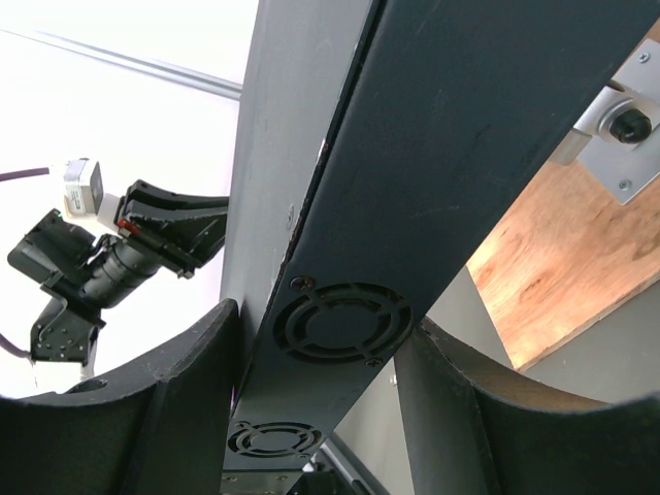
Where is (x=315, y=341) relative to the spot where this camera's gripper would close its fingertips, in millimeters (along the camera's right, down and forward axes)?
(-1, 5, -35)

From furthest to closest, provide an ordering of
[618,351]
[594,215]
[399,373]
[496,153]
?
[594,215] → [618,351] → [399,373] → [496,153]

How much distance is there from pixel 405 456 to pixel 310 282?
552 mm

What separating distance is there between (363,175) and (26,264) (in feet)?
1.542

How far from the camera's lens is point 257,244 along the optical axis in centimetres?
13.3

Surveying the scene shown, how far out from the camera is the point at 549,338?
1.214 feet

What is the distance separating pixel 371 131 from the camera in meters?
0.069

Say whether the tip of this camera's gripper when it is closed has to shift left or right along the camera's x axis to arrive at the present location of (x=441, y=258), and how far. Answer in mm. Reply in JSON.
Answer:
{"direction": "right", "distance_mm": 30}

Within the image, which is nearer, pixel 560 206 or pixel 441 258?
pixel 441 258

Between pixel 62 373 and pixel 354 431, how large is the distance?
46.5 centimetres

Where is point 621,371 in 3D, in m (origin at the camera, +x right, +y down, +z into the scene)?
(0.230, 0.096, 0.316)

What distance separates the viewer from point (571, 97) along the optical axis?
69mm

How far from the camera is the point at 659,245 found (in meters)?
0.297

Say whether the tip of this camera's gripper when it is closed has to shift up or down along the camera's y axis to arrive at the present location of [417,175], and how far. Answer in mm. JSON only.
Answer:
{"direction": "up", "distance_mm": 34}

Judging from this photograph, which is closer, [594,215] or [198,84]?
[594,215]

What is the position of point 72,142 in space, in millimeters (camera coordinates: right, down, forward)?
(-544, -228, 845)

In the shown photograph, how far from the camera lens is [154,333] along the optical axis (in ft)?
2.999

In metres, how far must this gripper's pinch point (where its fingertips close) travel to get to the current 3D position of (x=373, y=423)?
0.573

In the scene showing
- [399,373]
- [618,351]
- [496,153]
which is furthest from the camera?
[618,351]

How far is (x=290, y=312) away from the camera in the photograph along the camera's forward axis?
10.3cm

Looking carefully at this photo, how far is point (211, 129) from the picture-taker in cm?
94.3

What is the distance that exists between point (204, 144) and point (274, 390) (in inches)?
35.52

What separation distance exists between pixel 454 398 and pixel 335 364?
5.3 cm

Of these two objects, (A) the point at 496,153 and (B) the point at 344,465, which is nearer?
(A) the point at 496,153

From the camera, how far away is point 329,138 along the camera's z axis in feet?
0.229

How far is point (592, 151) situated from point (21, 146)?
38.80 inches

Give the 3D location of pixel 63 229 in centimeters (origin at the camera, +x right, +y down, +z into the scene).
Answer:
(-27.8, -2.2, 41.6)
